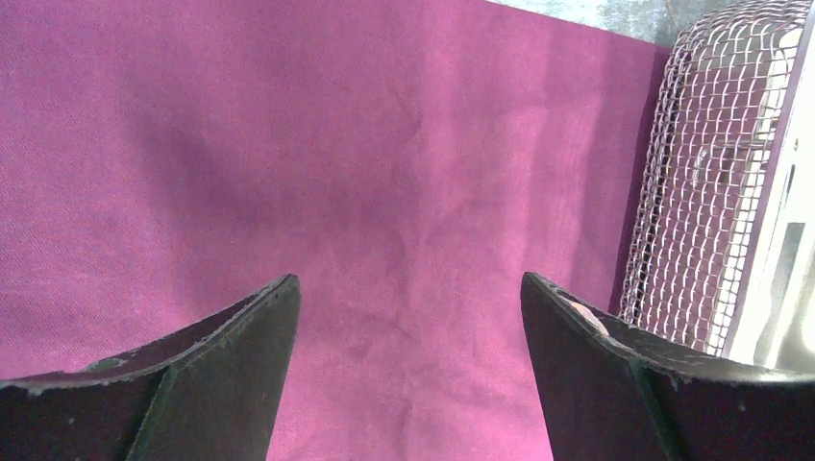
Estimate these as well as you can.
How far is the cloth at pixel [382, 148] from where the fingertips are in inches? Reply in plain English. Looks like 2.3 inches.
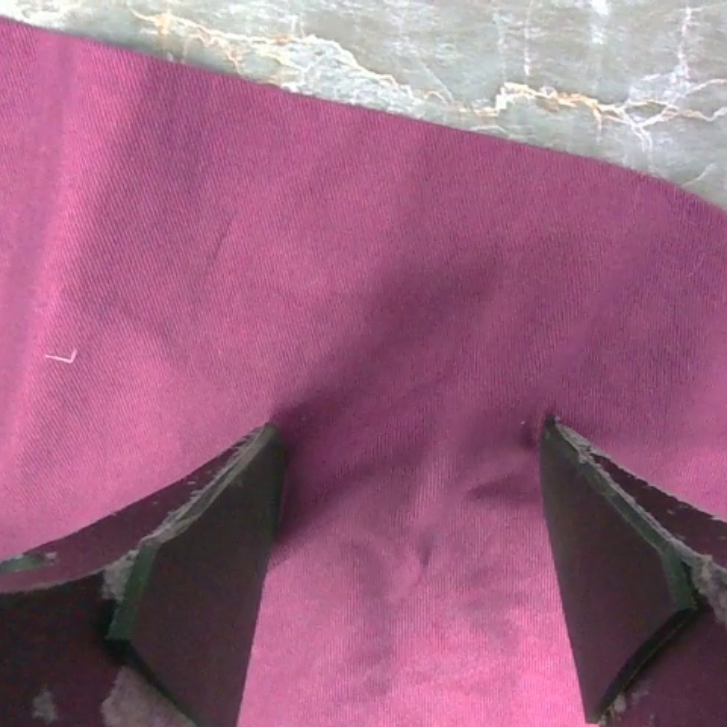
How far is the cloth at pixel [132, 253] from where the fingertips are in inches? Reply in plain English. Looks like 2.9 inches.
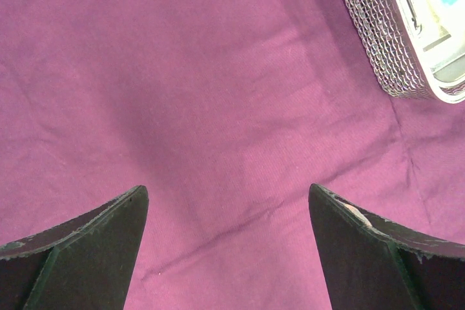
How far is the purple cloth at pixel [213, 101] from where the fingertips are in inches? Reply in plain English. Looks like 5.3 inches.
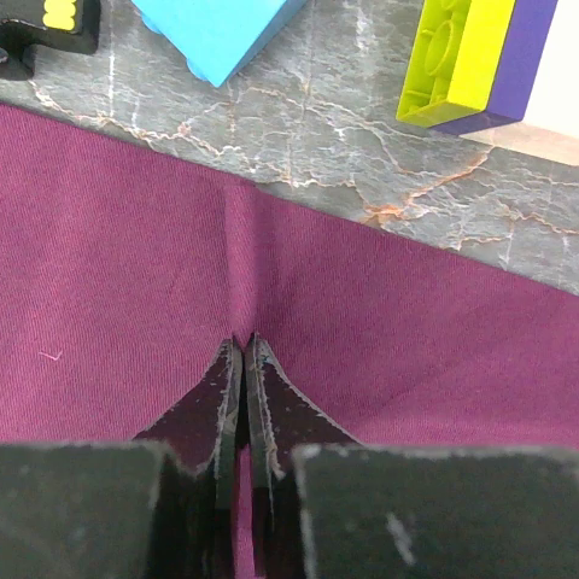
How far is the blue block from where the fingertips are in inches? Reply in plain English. Looks like 3.2 inches.
